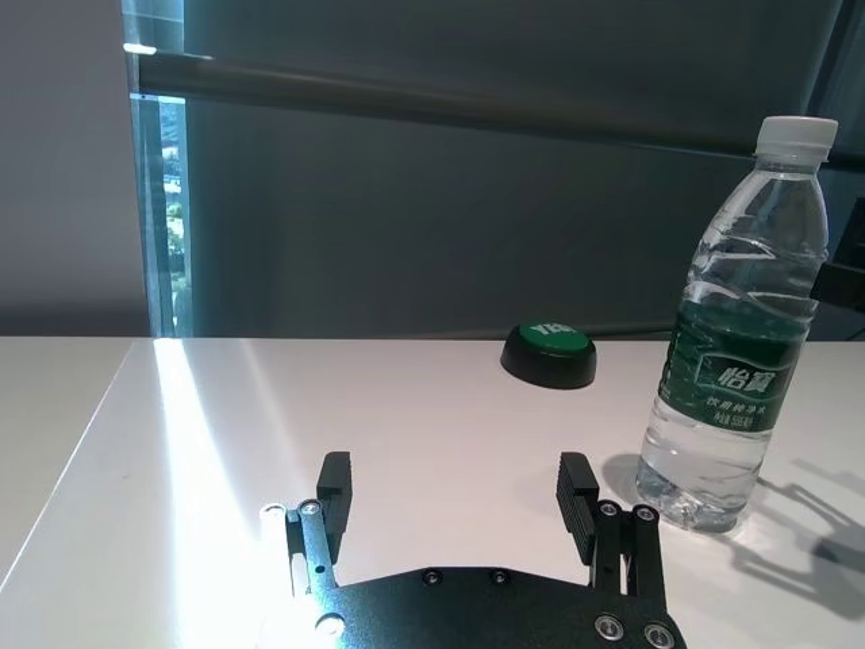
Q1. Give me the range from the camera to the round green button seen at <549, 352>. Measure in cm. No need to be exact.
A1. approximately 46 cm

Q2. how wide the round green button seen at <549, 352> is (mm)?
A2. approximately 83 mm

